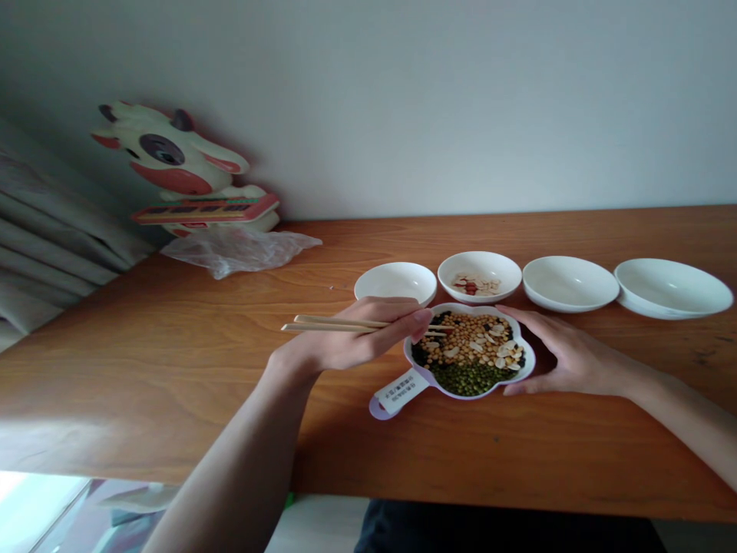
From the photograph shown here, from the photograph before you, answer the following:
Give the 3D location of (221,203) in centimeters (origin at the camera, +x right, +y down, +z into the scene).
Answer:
(-30.1, -20.6, 59.2)

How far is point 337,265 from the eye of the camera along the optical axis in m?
0.490

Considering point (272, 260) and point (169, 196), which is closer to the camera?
point (272, 260)

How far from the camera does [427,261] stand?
0.442m

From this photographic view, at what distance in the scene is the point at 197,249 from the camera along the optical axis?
0.550 m

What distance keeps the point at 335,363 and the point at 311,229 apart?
491mm

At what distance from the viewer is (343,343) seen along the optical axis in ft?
0.670

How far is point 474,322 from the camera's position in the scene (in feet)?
0.975

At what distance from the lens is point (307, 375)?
8.49 inches

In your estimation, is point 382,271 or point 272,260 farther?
point 272,260

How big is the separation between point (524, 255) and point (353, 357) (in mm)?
371

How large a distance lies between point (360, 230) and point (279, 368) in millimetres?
429

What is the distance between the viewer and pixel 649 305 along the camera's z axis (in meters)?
0.215

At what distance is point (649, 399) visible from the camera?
0.535 feet

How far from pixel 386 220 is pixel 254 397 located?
20.09 inches

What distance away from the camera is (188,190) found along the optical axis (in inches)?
23.56

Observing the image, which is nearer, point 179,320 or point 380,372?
point 380,372

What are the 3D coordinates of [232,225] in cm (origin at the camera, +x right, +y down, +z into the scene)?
(-26.7, -13.9, 56.5)

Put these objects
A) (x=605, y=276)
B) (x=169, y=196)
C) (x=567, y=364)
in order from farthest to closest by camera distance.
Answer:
(x=169, y=196)
(x=605, y=276)
(x=567, y=364)

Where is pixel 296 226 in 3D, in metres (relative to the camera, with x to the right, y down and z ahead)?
(-0.173, -0.168, 0.659)

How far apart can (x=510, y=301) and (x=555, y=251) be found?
0.596 feet

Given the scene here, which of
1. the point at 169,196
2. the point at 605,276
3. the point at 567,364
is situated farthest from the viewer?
the point at 169,196

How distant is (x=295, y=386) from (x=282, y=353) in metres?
0.038
